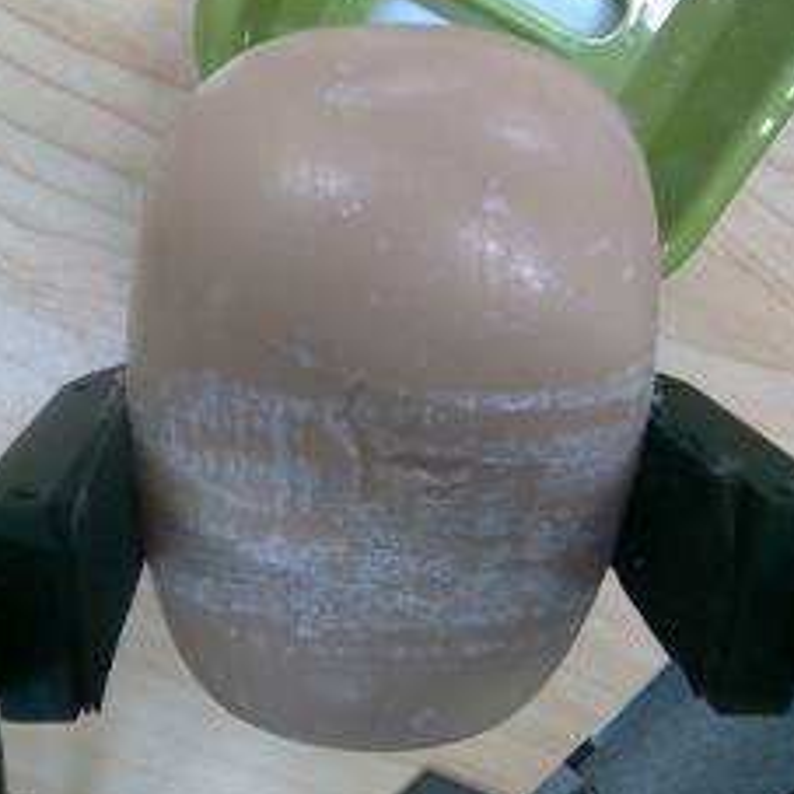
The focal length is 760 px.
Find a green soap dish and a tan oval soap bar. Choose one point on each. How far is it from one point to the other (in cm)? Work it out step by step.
Green soap dish: at (746, 96), depth ~ 12.1 cm
Tan oval soap bar: at (393, 376), depth ~ 7.0 cm
Gap across the image ~ 7.7 cm
Depth gap = 12.1 - 7.0 = 5.1 cm
Distance = sqrt(gap across the image**2 + depth gap**2) = sqrt(7.7**2 + 5.1**2) = 9.2 cm
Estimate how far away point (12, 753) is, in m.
0.237
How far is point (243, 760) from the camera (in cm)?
24.0
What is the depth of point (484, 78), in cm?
6.7
